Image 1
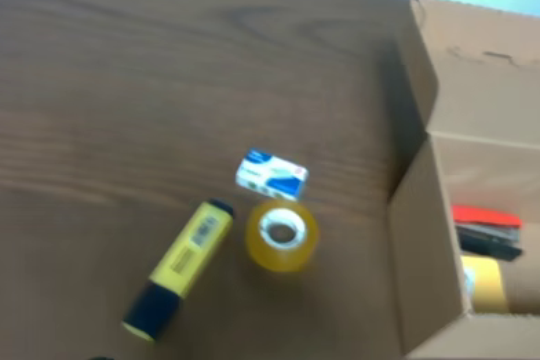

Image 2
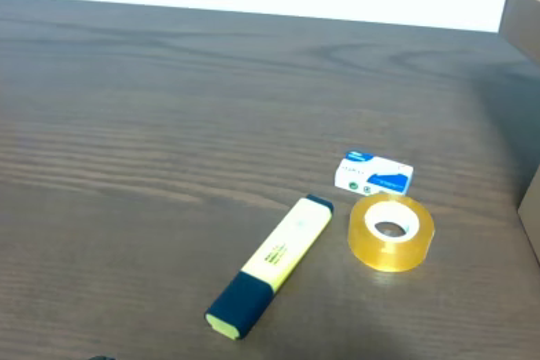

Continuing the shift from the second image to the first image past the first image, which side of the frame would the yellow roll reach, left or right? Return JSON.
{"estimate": "left"}
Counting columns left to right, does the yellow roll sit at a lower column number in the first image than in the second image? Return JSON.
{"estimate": "yes"}
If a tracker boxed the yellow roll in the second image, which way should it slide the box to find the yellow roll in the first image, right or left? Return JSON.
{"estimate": "left"}
